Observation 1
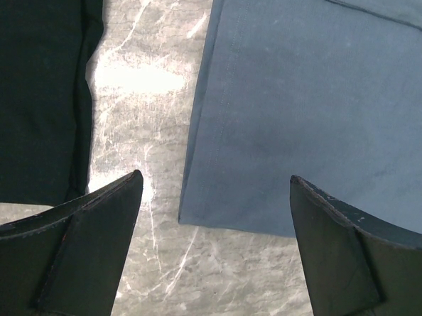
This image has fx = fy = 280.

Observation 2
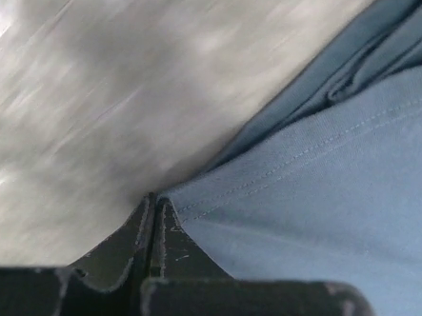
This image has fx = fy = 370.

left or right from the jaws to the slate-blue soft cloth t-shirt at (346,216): Right
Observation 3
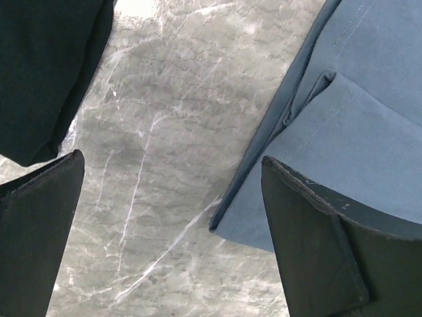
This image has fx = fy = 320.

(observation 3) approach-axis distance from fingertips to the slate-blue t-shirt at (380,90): 8 centimeters
